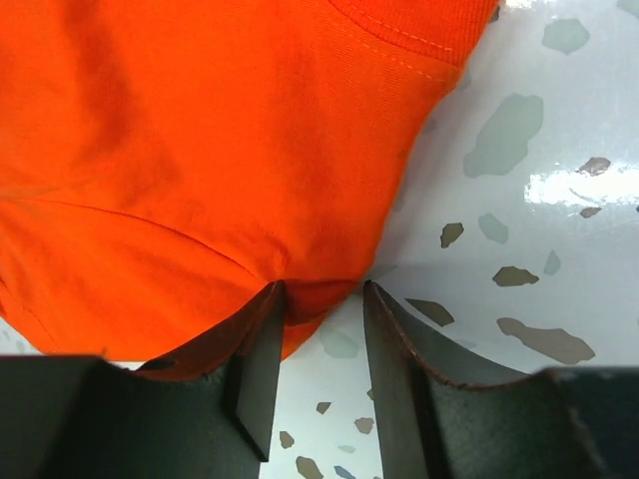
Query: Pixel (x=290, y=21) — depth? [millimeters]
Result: Estimated at 123 mm.
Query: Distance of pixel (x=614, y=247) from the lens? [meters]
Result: Looks like 0.115 m.
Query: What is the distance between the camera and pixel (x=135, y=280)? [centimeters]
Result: That's 18.3 cm.
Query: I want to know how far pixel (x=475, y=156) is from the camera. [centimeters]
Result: Roughly 12.0 cm from the viewpoint.
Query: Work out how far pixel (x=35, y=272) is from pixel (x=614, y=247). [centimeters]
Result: 25.6 cm
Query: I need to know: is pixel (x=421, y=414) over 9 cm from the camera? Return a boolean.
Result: False
